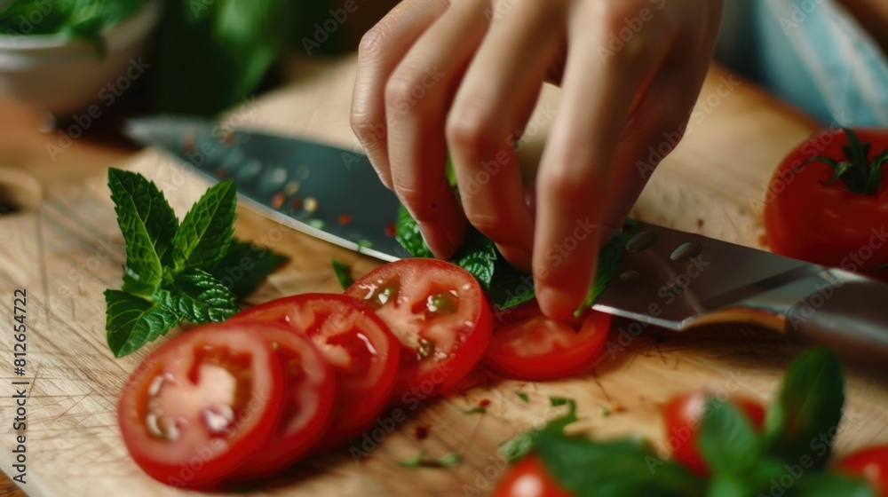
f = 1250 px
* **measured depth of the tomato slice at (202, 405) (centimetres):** 40
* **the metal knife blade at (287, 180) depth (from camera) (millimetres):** 506
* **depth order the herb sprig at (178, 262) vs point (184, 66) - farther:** point (184, 66)
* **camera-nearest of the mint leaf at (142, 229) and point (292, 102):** mint leaf at (142, 229)
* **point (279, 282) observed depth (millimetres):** 480
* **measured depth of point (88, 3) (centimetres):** 57
